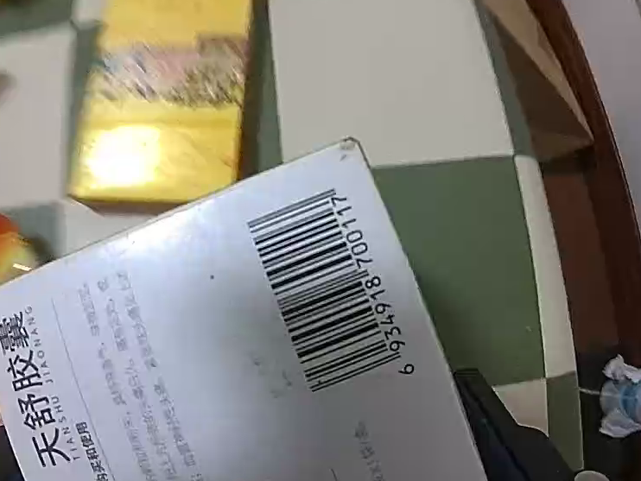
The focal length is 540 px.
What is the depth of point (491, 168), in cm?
17.2
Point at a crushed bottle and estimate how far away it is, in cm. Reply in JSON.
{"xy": [638, 401], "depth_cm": 43.5}
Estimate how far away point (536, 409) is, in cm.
15.3
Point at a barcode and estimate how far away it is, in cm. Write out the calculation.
Position in the image: (324, 288)
Endpoints: (292, 204), (357, 375)
Apparent size = sqrt((357 - 292)^2 + (375 - 204)^2) = 183 px
Actual size: about 2.6 cm
Distance from the camera = focal length * actual size / apparent size = 540 * 2.6 / 183 = 7.7 cm
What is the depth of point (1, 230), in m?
0.167
